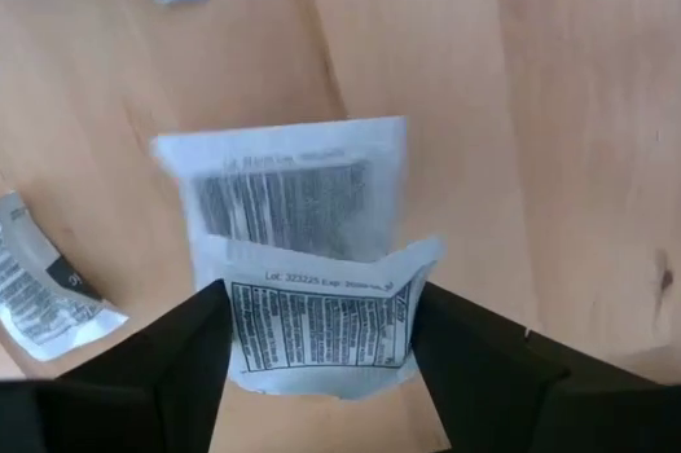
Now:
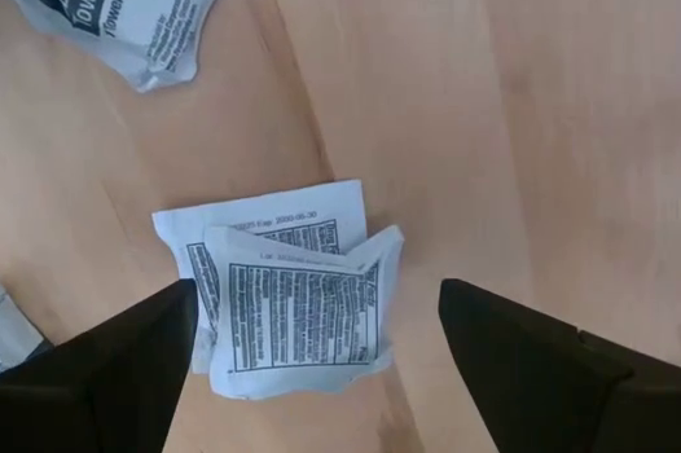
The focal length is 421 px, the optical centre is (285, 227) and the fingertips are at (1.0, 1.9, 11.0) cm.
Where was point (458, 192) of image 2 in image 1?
[458, 120]
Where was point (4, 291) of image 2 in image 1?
[24, 205]
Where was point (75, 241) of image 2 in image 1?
[93, 159]
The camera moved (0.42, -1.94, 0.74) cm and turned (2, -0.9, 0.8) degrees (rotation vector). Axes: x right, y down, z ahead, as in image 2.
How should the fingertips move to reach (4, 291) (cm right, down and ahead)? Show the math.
Match in image 1: (24, 205)
Lens distortion: small
With the camera's turn undone = (24, 205) rotated by (-2, 0.9, -0.8) degrees = (33, 223)
Shift in y = 223 − 291 = -68 px
Pixels from centre = 223 − 227 = -4 px
Depth = (focal length × move down − pixels from centre × move ahead) / shift = (421 × (-1.94) − (-4) × 0.74) / (-68) = (-816.74 − (-2.96)) / (-68) = -813.78 / (-68) = 12.0 cm
Right of the camera = (x − centre x) × depth / focal length = (4 − 285) × 12.0 / 421 = -8.0 cm
Down from the camera = (y − centre y) × depth / focal length = (291 − 227) × 12.0 / 421 = 1.8 cm
From the fingertips = (right, down, depth) − fingertips = (-8.0, 1.8, 12.0) − (1.0, 1.9, 11.0) = (-9.0, -0.1, 1.0) cm
If I closed now, would that point be between the fingertips? no
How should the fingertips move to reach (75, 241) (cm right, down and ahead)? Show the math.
Match in image 1: (93, 159)
Lens distortion: small
With the camera's turn undone = (93, 159) rotated by (-2, 0.9, -0.8) degrees = (101, 177)
Shift in y = 177 − 241 = -64 px
Pixels from centre = 177 − 227 = -50 px
Depth = (focal length × move down − pixels from centre × move ahead) / shift = (421 × (-1.94) − (-50) × 0.74) / (-64) = (-816.74 − (-37)) / (-64) = -779.74 / (-64) = 12.2 cm
Right of the camera = (x − centre x) × depth / focal length = (75 − 285) × 12.2 / 421 = -6.1 cm
Down from the camera = (y − centre y) × depth / focal length = (241 − 227) × 12.2 / 421 = 0.4 cm
From the fingertips = (right, down, depth) − fingertips = (-6.1, 0.4, 12.2) − (1.0, 1.9, 11.0) = (-7.1, -1.5, 1.2) cm
If I closed now, would that point be between the fingertips? no
